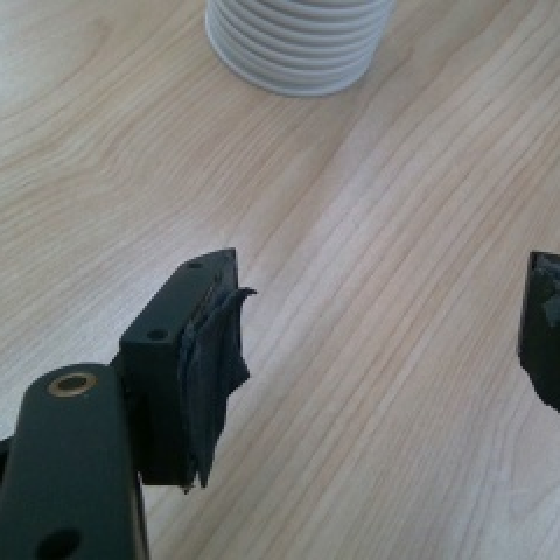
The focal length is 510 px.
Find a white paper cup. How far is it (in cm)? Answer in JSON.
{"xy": [299, 45], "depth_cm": 18.2}
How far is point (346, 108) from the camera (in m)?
0.207
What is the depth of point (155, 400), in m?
0.070
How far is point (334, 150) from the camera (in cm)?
19.7
